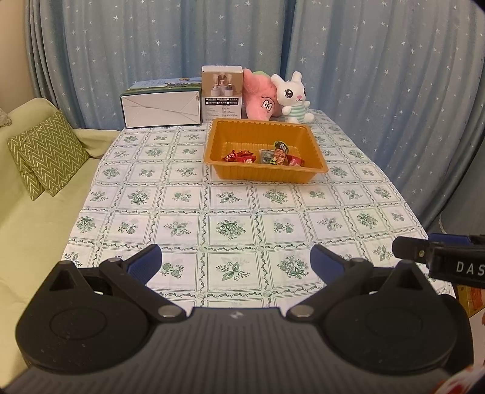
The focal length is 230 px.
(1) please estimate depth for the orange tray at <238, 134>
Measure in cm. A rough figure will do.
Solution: 62
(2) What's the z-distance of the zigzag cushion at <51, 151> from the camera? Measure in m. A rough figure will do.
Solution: 0.88
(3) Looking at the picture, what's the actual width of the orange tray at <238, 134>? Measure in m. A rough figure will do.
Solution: 0.27
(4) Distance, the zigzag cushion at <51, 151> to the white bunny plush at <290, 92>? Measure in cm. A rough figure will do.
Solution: 117
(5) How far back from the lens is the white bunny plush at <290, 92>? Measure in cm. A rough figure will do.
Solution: 67
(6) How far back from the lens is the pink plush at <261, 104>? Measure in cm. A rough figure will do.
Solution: 71
